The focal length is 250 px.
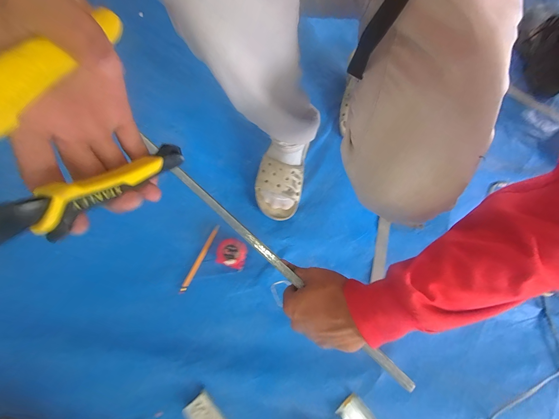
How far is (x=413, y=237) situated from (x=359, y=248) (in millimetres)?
125

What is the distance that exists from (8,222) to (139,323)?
0.511 meters

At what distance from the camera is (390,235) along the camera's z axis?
1.970 feet

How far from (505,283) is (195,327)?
54.2 centimetres

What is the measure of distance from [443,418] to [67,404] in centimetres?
73.6

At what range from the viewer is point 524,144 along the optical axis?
2.194 ft

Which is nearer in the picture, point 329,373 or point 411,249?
point 329,373

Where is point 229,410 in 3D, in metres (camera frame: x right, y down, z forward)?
(-0.100, 0.402, 0.506)

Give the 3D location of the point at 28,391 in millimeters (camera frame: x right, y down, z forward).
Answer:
(-477, 347, 483)

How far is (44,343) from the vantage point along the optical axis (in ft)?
1.627

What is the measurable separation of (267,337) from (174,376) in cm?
20.5

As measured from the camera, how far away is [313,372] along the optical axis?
0.513 metres

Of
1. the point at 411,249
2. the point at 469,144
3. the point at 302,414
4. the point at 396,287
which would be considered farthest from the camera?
the point at 411,249

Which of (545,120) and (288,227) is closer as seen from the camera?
(288,227)

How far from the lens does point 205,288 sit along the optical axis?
1.890 ft

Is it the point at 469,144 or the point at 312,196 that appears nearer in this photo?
the point at 469,144

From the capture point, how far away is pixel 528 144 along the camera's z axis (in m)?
0.667

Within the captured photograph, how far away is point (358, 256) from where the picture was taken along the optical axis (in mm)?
585

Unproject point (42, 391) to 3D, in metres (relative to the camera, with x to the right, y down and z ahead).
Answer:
(-0.459, 0.351, 0.490)

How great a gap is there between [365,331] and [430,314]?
61 mm

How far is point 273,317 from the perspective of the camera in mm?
559

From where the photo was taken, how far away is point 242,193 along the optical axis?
0.643 metres

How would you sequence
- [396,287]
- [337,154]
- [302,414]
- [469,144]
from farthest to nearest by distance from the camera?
[337,154] → [302,414] → [469,144] → [396,287]
